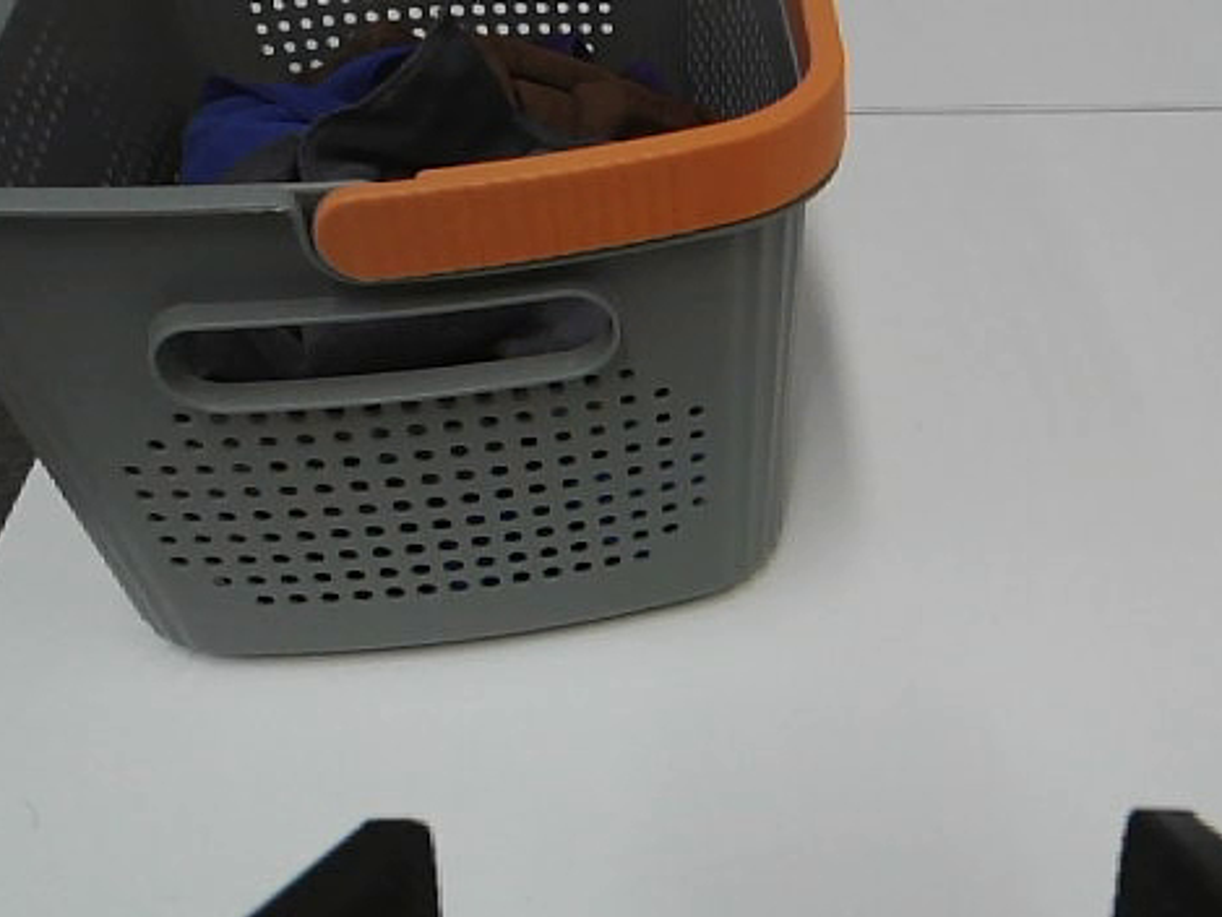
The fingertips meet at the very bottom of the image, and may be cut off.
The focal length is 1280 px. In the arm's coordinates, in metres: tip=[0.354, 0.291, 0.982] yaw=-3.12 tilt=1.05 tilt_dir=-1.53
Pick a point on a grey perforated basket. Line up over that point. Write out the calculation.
Grey perforated basket: pixel (436, 493)
Spot straight below the gripper: below the image
Gap right in the image ≈ -0.101 m
Gap up in the image ≈ 0.213 m
Image right, in the arm's axes = (cos(yaw), sin(yaw)) = (cos(-3.12), sin(-3.12)) = (-1.000, -0.022)
Image up, in the arm's axes = (-sin(yaw), cos(yaw)) = (0.022, -1.000)
Move = gap right × image right + gap up × image up = -0.101 × (-1.000, -0.022) + 0.213 × (0.022, -1.000) = (0.106, -0.211) m
New position = tip + move = (0.354, 0.291) + (0.106, -0.211) = (0.460, 0.080) m
Length of the move = √(0.106² + (-0.211)²) = 0.236 m
Lined up before the move (within 0.02 m)? 0.236 ≥ 0.02, so no
